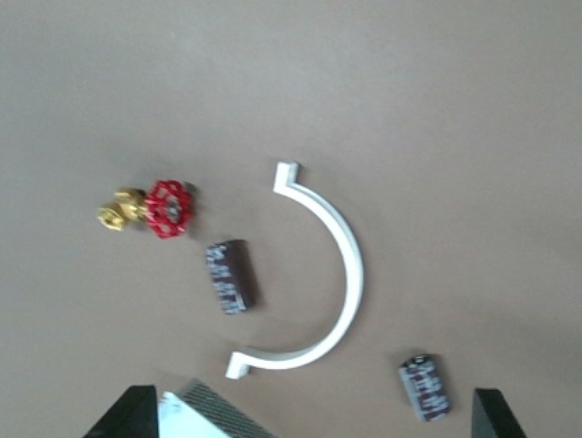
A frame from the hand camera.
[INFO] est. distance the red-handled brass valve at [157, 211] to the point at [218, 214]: 5.6 centimetres
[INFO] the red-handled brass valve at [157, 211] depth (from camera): 46.0 centimetres
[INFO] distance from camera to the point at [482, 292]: 42.4 centimetres
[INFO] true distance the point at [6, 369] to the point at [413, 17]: 53.5 centimetres
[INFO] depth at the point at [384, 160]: 43.6 centimetres
